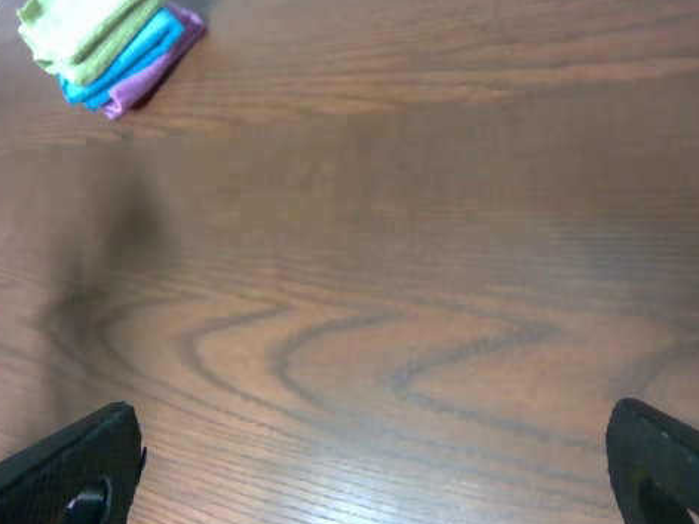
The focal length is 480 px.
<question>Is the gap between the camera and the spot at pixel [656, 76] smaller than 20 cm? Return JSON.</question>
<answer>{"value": false}</answer>
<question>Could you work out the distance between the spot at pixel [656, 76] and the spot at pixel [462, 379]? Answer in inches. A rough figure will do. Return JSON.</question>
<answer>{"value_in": 10}</answer>
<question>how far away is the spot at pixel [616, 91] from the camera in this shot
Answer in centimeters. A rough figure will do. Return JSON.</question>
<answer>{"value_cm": 32}</answer>
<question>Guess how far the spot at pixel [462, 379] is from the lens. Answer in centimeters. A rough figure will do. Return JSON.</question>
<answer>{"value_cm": 30}</answer>
